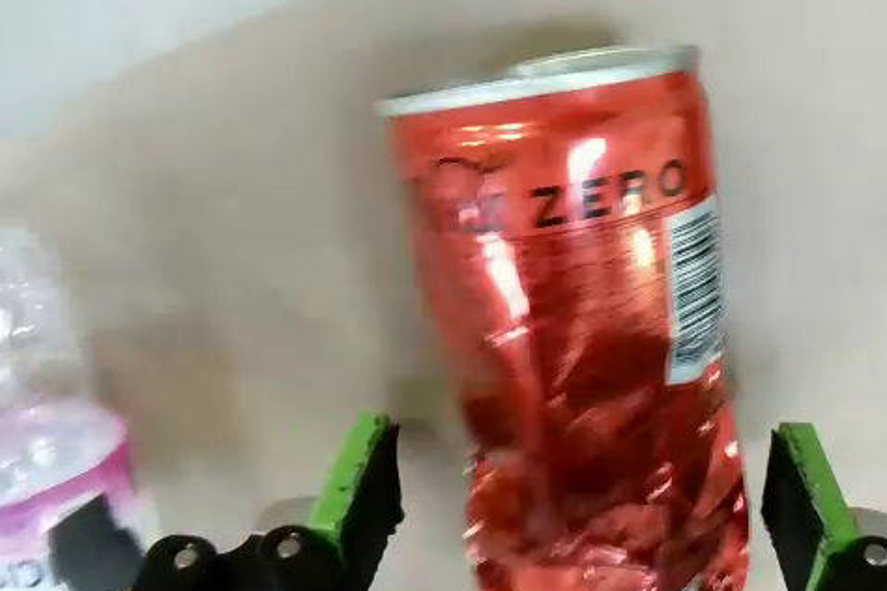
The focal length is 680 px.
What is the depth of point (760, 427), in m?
0.164
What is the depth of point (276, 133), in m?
0.131
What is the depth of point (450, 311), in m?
0.110
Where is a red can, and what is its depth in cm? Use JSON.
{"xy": [573, 352], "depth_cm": 10.7}
